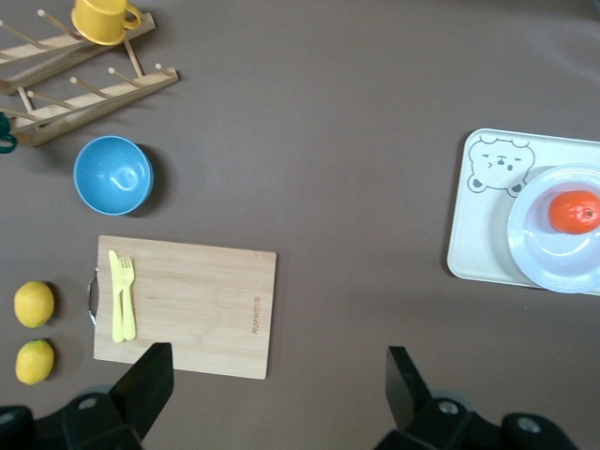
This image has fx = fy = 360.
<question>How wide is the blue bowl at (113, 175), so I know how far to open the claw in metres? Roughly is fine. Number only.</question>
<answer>0.13</answer>
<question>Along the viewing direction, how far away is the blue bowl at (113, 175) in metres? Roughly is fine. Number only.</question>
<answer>0.65</answer>
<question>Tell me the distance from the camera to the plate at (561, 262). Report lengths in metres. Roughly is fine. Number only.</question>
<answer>0.64</answer>
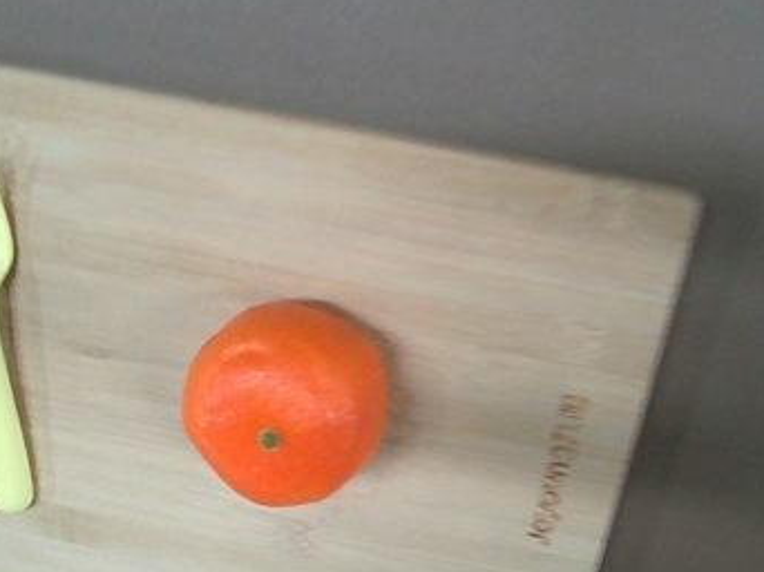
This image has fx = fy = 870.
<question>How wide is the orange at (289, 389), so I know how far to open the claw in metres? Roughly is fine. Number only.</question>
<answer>0.08</answer>
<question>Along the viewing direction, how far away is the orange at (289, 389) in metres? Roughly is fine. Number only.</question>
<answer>0.30</answer>
